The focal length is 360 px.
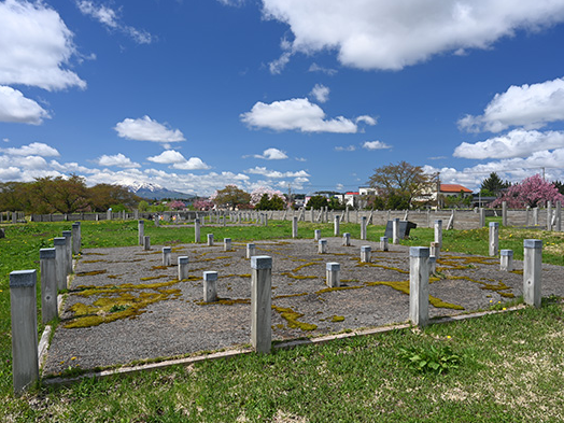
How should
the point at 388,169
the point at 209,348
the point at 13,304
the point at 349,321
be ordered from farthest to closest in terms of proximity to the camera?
the point at 388,169 → the point at 349,321 → the point at 209,348 → the point at 13,304

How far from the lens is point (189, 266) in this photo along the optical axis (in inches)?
443

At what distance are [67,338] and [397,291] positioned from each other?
5857 mm

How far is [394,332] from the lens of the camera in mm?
5003

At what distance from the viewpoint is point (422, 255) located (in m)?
5.16

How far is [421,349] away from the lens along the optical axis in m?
4.27

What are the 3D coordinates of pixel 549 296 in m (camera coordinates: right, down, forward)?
(5.08, 1.62, 6.75)

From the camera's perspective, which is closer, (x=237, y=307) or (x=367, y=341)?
(x=367, y=341)

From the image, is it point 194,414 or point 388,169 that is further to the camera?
point 388,169

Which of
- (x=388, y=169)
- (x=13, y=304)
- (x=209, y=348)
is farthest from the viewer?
(x=388, y=169)

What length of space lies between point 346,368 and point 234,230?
24964mm

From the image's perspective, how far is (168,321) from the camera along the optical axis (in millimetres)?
5756

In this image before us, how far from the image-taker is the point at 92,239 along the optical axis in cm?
2176

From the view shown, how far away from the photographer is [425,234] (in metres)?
24.0

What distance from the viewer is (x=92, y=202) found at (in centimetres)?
6374

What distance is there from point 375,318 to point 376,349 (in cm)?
130

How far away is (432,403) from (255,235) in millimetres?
20816

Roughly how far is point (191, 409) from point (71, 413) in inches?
41.5

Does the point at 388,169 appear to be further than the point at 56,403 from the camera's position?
Yes

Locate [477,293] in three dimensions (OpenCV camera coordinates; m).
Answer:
(3.97, 1.67, 7.28)

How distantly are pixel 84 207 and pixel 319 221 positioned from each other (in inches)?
1697

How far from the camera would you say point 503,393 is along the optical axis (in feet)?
11.3

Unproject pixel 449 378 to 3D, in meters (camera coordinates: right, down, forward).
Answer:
(1.74, 1.74, 3.73)
